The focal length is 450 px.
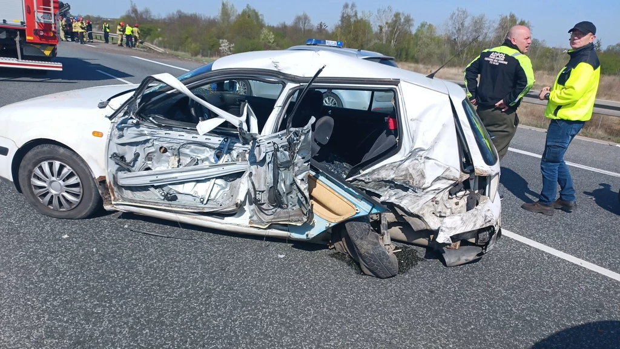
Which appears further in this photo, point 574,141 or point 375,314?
point 574,141

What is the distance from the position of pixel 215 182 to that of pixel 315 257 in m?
1.02

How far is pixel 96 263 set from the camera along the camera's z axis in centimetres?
332

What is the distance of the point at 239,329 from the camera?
2.76m

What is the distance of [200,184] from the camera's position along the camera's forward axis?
3584 millimetres

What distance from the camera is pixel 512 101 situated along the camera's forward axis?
5.18 meters

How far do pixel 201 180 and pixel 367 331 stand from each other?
1.70 meters

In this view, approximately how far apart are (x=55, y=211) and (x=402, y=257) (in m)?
3.03

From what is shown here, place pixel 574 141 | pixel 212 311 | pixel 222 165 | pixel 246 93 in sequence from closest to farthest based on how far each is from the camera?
1. pixel 212 311
2. pixel 222 165
3. pixel 246 93
4. pixel 574 141

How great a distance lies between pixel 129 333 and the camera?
2631 mm

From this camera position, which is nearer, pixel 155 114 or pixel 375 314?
pixel 375 314

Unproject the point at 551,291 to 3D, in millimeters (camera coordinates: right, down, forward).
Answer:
(1893, 915, 3527)

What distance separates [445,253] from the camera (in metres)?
3.70

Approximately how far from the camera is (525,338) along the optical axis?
2.93m

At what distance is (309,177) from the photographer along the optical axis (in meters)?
3.52

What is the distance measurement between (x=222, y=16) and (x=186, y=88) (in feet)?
147

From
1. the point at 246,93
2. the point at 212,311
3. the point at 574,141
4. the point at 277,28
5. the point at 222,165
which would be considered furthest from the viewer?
the point at 277,28

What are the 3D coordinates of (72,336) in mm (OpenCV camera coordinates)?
(-1356, 924, 2564)

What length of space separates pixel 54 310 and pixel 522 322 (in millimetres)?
3059

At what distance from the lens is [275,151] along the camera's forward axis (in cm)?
331

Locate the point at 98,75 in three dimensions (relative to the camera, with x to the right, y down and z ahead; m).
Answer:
(-6.45, -3.03, 13.75)

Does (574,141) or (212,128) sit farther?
(574,141)

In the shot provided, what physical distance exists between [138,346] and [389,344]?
1.47 m
